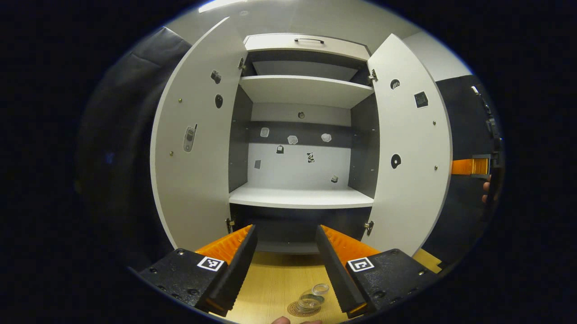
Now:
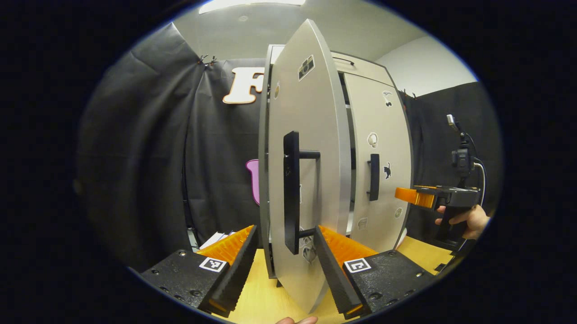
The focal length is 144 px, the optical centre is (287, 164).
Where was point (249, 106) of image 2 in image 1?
hidden
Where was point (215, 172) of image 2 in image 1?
hidden
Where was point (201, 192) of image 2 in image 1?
hidden
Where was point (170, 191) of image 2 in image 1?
hidden
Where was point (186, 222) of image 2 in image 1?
hidden
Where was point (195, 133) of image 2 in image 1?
hidden
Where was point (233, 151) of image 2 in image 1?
hidden
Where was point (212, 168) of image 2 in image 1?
hidden
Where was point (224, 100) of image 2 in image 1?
hidden
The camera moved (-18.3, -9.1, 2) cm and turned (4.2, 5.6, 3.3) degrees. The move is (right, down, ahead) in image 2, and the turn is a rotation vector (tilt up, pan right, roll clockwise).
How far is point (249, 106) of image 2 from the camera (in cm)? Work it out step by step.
Match in image 1: hidden, so can't triangulate
Depth by eye ≈ 69.5 cm
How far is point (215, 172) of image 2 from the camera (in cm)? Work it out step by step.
Match in image 1: hidden, so can't triangulate
Depth by eye ≈ 67.5 cm
